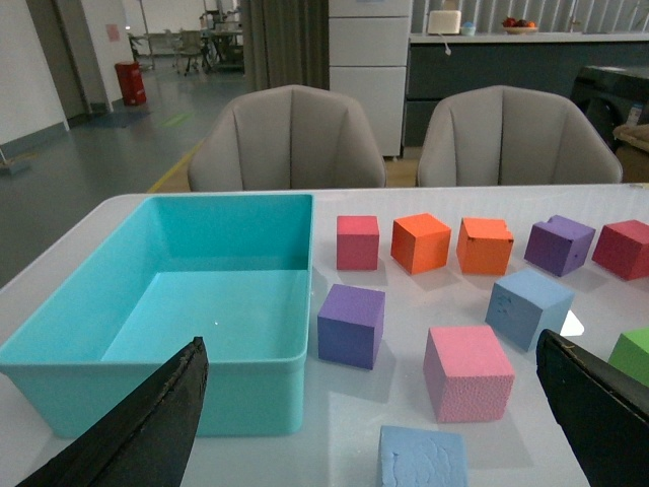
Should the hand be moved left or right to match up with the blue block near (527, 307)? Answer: right
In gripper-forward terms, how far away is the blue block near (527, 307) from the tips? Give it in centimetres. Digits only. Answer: 25.5
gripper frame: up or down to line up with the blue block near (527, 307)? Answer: down
